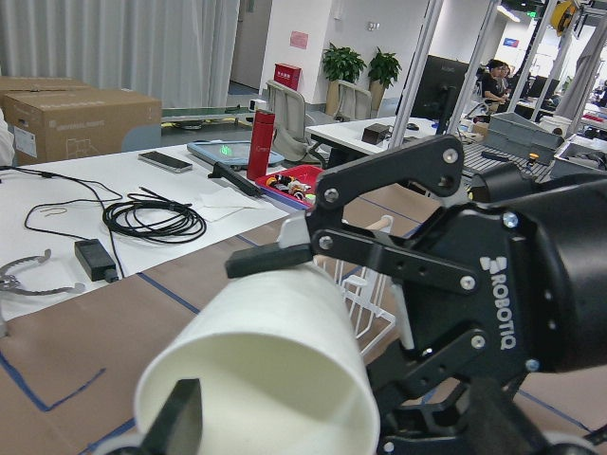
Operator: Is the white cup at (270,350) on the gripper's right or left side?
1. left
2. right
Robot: 1. left
